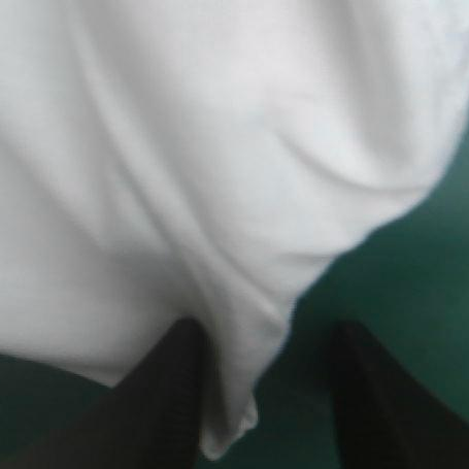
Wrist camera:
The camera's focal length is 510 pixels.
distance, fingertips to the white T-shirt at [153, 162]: 5.6 centimeters.
